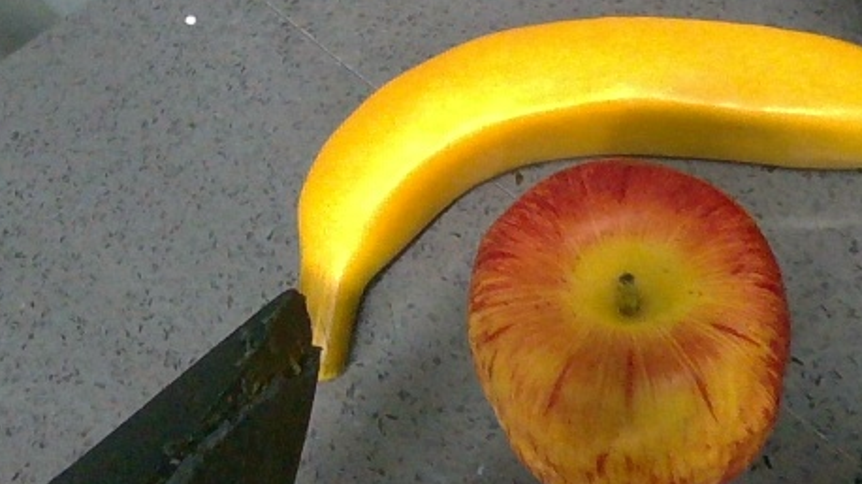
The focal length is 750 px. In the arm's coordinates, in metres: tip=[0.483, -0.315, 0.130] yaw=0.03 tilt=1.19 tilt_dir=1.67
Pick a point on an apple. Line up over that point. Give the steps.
Apple: pixel (627, 328)
Spot straight below the gripper: (625, 393)
Error right in the image ~ 0.001 m
Error up in the image ~ 0.013 m
Image right, in the arm's axes = (cos(yaw), sin(yaw)) = (cos(0.03), sin(0.03)) = (1.000, 0.030)
Image up, in the arm's axes = (-sin(yaw), cos(yaw)) = (-0.030, 1.000)
Move = error right * image right + error up * image up = 0.001 * (1.000, 0.030) + 0.013 * (-0.030, 1.000) = (0.001, 0.013) m
New position = tip + move = (0.483, -0.315) + (0.001, 0.013) = (0.484, -0.302) m
Length of the move = sqrt(0.001**2 + 0.013**2) = 0.013 m
Already lined up (within 0.02 m)? 0.013 < 0.02, so yes
